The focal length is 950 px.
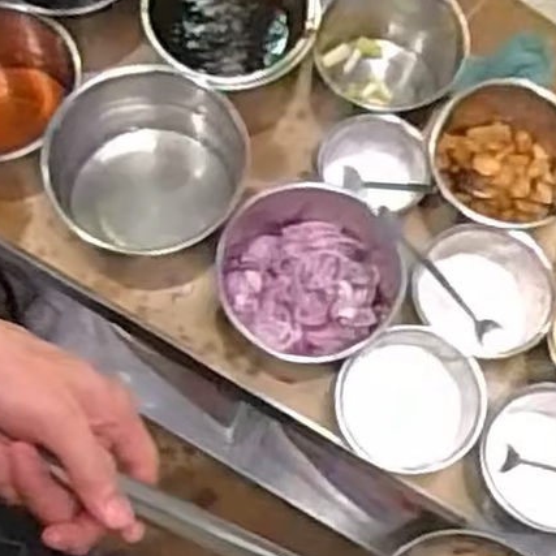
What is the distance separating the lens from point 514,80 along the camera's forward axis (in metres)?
0.896

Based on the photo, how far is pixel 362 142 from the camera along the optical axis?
90.3 centimetres

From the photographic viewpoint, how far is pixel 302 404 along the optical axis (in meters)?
0.866

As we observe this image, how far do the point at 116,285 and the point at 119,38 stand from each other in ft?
0.753

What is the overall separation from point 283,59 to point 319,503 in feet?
2.274

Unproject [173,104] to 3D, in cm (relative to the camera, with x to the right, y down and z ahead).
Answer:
(-9.7, -15.6, 88.9)

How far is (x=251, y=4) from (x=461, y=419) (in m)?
0.432

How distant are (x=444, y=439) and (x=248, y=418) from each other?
0.611m

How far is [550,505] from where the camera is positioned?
0.793 meters

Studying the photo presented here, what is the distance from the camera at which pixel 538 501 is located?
2.625 feet

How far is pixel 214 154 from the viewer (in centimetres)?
89.5

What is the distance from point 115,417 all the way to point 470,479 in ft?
1.485

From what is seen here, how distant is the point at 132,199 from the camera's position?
0.892 meters

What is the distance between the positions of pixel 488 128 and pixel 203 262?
295mm

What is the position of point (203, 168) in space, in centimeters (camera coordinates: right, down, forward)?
(-7.0, -9.9, 89.1)

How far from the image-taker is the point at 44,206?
912mm

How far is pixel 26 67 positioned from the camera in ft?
3.138

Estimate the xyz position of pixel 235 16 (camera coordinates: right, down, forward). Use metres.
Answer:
(-0.043, -0.243, 0.929)
